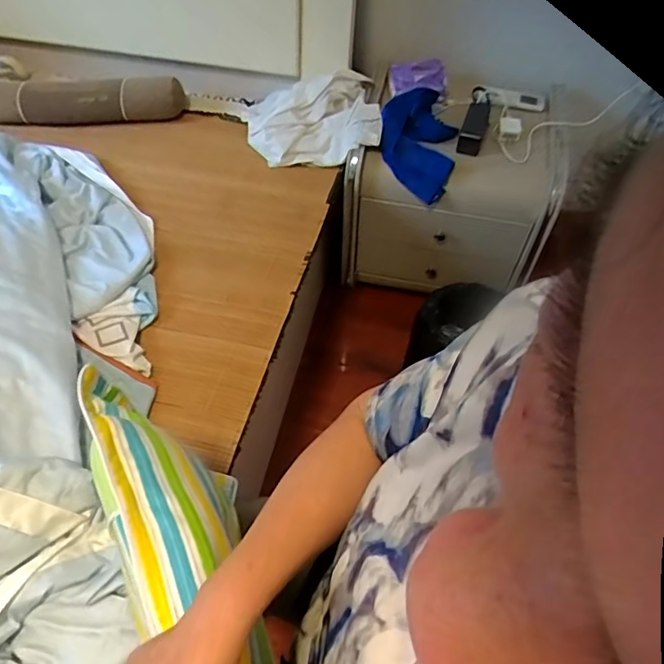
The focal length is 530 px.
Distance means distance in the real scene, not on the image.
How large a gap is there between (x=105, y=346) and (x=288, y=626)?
549mm

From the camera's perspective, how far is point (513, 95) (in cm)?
140.2

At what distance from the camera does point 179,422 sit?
0.857 meters

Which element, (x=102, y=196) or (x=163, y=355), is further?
(x=102, y=196)

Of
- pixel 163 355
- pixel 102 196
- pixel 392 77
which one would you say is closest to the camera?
pixel 163 355

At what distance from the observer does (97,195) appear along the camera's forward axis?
115.4cm

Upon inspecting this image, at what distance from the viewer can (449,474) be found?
1.078 feet

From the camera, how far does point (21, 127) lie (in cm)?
130.2

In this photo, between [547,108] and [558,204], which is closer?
[558,204]

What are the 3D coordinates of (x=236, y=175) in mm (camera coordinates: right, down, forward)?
(-228, -376, 1277)

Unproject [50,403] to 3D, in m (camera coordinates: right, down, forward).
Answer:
(-0.414, 0.105, 0.782)

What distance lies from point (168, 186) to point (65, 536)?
821mm

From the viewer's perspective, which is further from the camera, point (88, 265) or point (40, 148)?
point (40, 148)

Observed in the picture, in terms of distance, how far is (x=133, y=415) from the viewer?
1.767ft

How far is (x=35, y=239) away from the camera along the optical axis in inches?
38.79

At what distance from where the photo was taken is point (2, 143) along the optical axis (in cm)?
119.8

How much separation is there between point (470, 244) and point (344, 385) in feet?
1.623

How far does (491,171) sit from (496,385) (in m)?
1.072

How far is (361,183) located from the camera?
1.251m

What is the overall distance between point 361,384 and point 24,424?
89.4 centimetres

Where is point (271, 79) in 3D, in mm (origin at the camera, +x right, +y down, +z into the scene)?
(-159, -668, 1409)

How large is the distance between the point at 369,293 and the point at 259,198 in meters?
0.453

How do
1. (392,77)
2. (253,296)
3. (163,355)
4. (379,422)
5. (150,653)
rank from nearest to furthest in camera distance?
(150,653)
(379,422)
(163,355)
(253,296)
(392,77)
